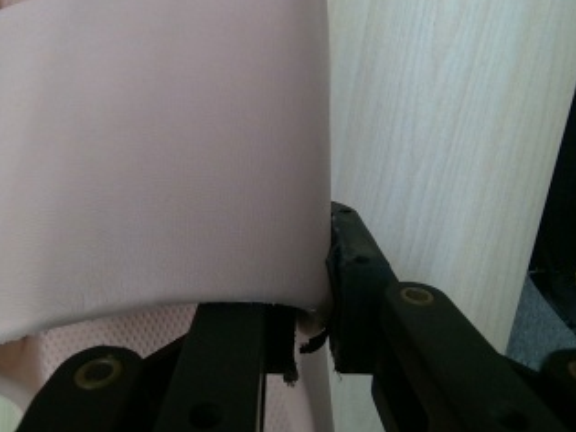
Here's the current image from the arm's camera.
Give me the range from the camera to the point at <8, 273>. Report lengths in cm. Answer: 7.5
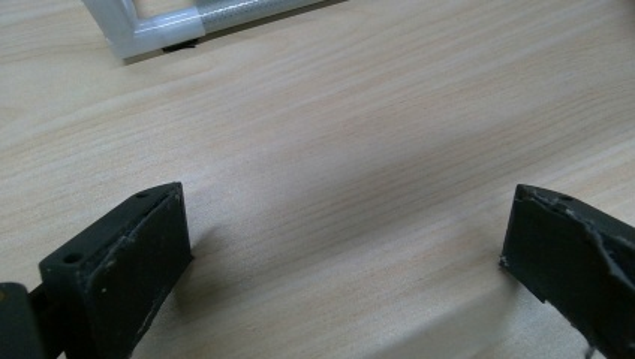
Give me the range from the camera to the point at <301, 231>. Report lengths in cm. Answer: 10.7
